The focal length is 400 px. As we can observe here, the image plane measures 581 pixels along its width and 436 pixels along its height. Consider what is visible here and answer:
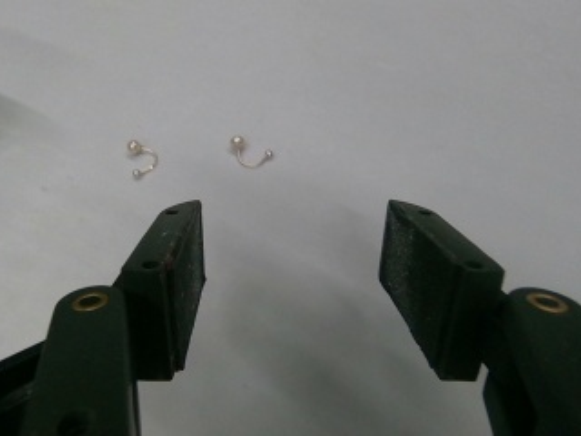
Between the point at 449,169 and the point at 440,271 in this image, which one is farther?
the point at 449,169

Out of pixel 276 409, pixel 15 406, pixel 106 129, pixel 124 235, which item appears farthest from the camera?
pixel 106 129

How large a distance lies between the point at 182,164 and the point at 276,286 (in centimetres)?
6.1

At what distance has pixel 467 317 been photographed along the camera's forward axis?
0.073m

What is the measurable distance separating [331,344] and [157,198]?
0.078m

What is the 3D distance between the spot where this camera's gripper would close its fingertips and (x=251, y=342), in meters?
0.030

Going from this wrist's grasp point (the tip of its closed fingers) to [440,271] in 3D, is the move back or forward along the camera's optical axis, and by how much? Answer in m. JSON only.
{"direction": "back", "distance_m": 0.035}

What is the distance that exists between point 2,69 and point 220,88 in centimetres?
10.6

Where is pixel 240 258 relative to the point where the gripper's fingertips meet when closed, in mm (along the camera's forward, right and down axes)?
(16, -17, 5)

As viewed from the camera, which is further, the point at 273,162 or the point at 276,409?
the point at 273,162

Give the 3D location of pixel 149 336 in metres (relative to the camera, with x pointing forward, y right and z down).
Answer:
(0.071, -0.026, 0.022)

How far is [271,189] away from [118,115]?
75 millimetres

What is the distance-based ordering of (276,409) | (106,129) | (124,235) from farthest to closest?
(106,129) > (124,235) > (276,409)

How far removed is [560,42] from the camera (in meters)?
0.187

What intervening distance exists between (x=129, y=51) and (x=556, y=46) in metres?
0.195

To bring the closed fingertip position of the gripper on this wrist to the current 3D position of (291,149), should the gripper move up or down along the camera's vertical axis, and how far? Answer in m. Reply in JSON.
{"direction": "up", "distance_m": 0.035}

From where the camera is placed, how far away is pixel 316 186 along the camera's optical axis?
143 millimetres

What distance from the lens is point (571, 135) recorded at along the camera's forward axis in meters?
0.158

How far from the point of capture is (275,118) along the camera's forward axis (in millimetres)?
160

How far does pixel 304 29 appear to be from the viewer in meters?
0.191

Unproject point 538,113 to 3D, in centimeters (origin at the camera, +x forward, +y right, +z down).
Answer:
(16.4, 9.8, -4.2)

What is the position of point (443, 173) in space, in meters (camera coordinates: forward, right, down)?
(0.148, 0.055, -0.016)

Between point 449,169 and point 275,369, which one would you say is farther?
point 449,169

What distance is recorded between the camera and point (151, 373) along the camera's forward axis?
0.236ft

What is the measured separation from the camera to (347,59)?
0.179m

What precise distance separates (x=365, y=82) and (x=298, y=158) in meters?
0.051

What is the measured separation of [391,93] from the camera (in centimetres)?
16.8
